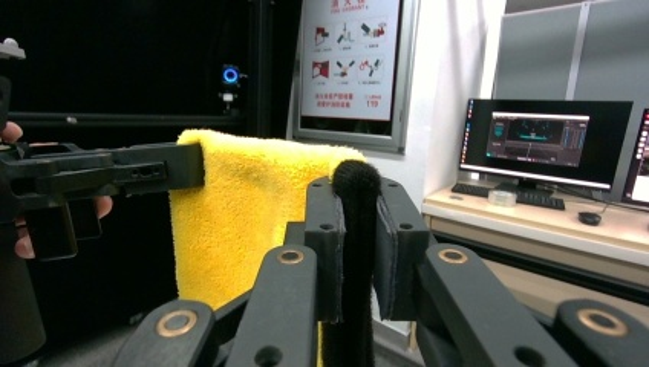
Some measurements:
<question>closer one? the spot at <244, 100> / the spot at <421, 37></question>
<answer>The spot at <421, 37>.</answer>
<question>closer one? the spot at <55, 110> / the wall poster at <351, 58></question>
<answer>The spot at <55, 110>.</answer>
<question>closer one? the spot at <57, 250> / the spot at <280, 104></question>
<answer>The spot at <57, 250>.</answer>
